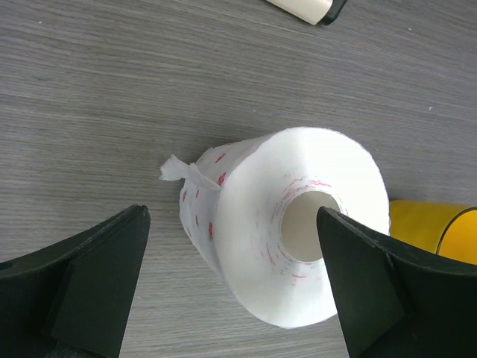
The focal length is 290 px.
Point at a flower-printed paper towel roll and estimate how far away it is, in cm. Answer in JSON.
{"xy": [254, 194], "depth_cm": 14.5}
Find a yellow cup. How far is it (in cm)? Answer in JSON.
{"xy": [441, 229], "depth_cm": 23.3}
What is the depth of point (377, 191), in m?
0.167
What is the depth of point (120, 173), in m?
0.230
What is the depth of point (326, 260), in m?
0.138
